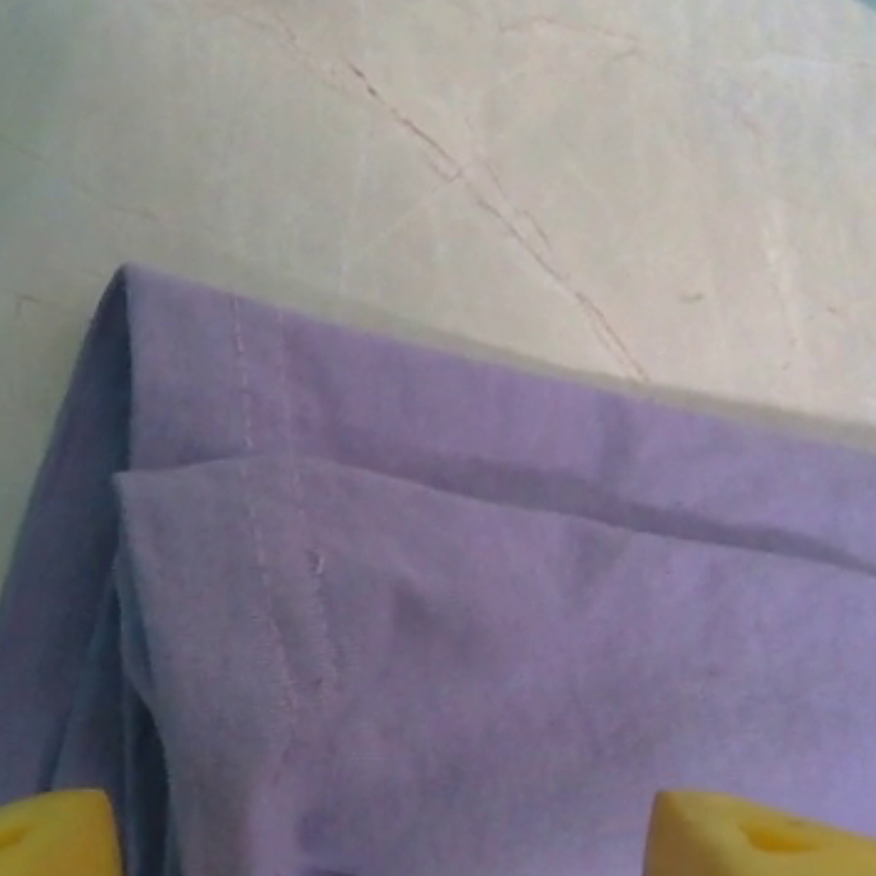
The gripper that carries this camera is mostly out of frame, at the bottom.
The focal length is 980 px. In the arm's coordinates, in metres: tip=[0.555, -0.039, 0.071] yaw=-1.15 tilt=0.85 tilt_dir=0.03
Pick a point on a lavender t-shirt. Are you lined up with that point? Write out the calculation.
Lavender t-shirt: pixel (587, 627)
Going straight down, the gripper lands at: (306, 838)
Gap right in the image: about 0.041 m
Gap up in the image: about 0.026 m
Image right, in the arm's axes = (cos(yaw), sin(yaw)) = (cos(-1.15), sin(-1.15)) = (0.408, -0.913)
Image up, in the arm's axes = (-sin(yaw), cos(yaw)) = (0.913, 0.408)
Move = gap right * image right + gap up * image up = 0.041 * (0.408, -0.913) + 0.026 * (0.913, 0.408) = (0.040, -0.027) m
New position = tip + move = (0.555, -0.039) + (0.040, -0.027) = (0.595, -0.066) m
Distance to move = sqrt(0.040^2 + (-0.027)^2) = 0.048 m
Lined up (within 0.02 m)? 0.048 >= 0.02, so no
